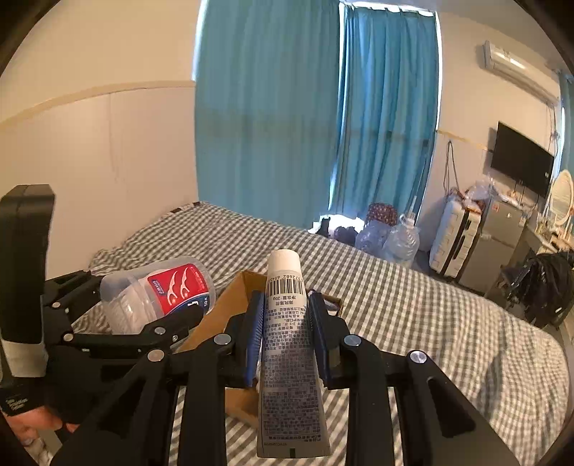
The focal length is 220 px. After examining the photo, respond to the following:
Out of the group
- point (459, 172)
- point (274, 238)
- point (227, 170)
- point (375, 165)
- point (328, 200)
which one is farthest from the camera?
point (328, 200)

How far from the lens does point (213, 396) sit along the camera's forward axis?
5.0cm

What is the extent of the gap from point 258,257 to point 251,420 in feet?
1.372

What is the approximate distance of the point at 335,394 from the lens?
0.934 feet

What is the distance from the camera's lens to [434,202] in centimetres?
167.2

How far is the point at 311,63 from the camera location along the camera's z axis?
121.0 cm

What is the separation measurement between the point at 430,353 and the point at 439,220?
1.835 metres

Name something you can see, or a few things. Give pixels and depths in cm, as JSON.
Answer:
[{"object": "suitcase", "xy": [453, 236], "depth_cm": 131.7}, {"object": "barcode", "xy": [286, 286], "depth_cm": 11.7}]

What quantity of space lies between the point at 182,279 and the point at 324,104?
181.4 centimetres

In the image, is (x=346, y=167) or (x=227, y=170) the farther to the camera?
(x=346, y=167)

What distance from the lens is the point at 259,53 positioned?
0.831 metres

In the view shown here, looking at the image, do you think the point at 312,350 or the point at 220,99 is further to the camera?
the point at 220,99

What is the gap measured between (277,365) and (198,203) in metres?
0.813

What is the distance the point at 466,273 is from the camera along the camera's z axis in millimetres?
1348

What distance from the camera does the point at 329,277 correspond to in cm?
49.3

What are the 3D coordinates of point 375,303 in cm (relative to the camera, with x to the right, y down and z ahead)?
(18.7, 13.3, 43.0)

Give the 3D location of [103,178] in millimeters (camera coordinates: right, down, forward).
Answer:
(-536, -179, 459)

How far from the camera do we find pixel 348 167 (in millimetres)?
2063
